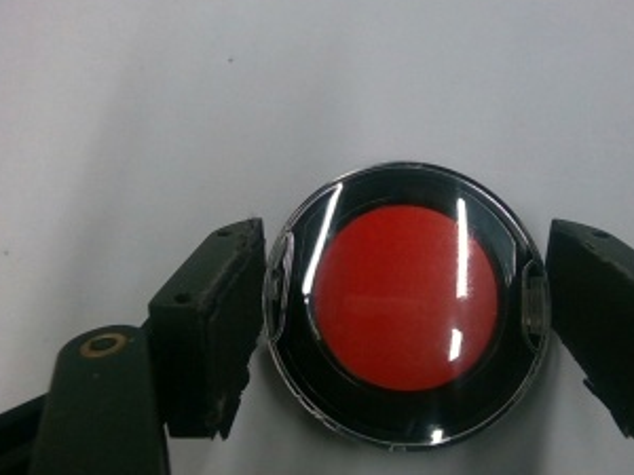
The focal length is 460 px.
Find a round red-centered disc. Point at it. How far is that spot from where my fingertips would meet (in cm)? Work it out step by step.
Where the fingertips would meet: pixel (404, 252), depth: about 11.4 cm
Round red-centered disc: pixel (404, 298), depth: about 8.4 cm
Ahead = object depth - fingertip depth = 8.4 - 11.4 = -3.0 cm
Right of the fingertips: about -0.2 cm
Down from the fingertips: about 0.7 cm
Distance = sqrt(ahead^2 + right^2 + down^2) = sqrt((-3.0)^2 + (-0.2)^2 + 0.7^2) = 3.1 cm
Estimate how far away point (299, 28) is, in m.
0.132
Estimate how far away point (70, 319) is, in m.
0.108
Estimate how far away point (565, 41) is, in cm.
13.1
